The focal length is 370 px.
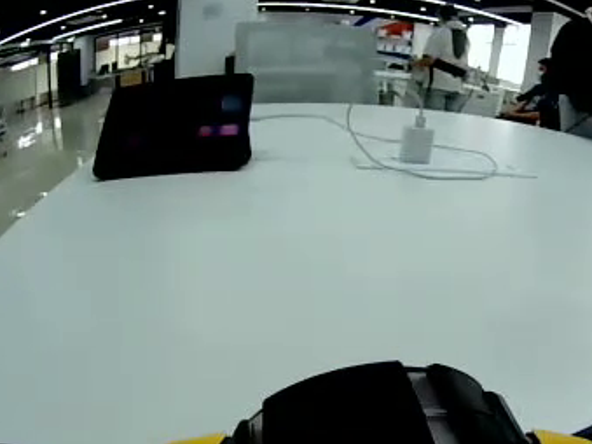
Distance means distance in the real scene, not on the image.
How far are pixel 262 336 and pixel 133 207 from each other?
0.856 ft

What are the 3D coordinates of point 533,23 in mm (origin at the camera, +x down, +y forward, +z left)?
(-3574, 4670, -3683)

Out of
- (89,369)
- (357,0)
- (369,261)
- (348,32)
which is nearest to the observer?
(89,369)

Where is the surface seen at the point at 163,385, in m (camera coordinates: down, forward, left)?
(0.083, 0.177, 0.076)

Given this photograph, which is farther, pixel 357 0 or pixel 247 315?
pixel 357 0

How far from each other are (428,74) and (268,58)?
1.97 m

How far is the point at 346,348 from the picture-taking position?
0.651 feet

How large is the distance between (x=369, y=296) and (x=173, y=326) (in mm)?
132

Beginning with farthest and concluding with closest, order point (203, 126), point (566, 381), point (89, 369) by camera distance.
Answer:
point (203, 126) → point (89, 369) → point (566, 381)

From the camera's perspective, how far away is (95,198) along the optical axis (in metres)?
0.43

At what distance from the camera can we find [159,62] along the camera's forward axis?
4788 mm

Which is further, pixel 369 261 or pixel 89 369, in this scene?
pixel 369 261

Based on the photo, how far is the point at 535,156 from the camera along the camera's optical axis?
64.9 centimetres

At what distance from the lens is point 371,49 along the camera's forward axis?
3.719 ft

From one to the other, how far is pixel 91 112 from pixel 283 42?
181.90 inches

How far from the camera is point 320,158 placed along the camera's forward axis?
53.3cm

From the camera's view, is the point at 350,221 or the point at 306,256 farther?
the point at 350,221

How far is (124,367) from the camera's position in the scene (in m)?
0.19

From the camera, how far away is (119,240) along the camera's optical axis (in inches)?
12.81

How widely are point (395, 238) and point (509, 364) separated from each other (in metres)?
0.16

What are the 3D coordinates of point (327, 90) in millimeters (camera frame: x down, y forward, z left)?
(-420, 1128, -83)

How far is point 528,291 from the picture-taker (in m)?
0.24

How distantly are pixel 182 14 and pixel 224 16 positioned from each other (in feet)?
1.73
